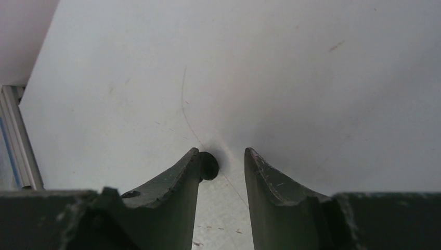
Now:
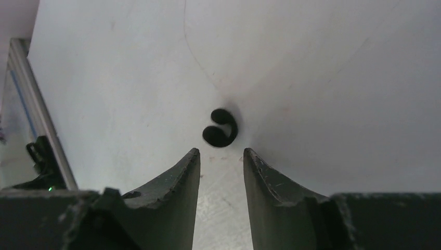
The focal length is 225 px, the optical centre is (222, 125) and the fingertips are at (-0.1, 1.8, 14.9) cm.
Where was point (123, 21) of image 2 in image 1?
[122, 87]
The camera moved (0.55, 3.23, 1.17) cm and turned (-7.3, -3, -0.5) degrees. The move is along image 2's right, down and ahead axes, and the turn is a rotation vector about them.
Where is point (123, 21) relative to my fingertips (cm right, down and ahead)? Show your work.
Match in image 1: (122, 87)
Lens distortion: small
Without the rotation = (122, 87) rotated by (7.3, 3, 0.5) degrees = (134, 57)
Parallax in y = 57 − 21 = 36 px
Pixels from centre = 57 − 125 = -68 px
Depth = (focal length × move down − pixels from centre × move ahead) ÷ parallax = (225 × 3.23 − (-68) × 1.17) ÷ 36 = (726.75 − (-79.56)) ÷ 36 = 806.31 ÷ 36 = 22.4 cm
Right of the camera ≈ -10.0 cm
Down from the camera ≈ -10.5 cm
Offset = (right, down, depth) − fingertips = (-10.0, -10.5, 22.4) − (-0.1, 1.8, 14.9) = (-9.9, -12.3, 7.5) cm
Between the fingers? no
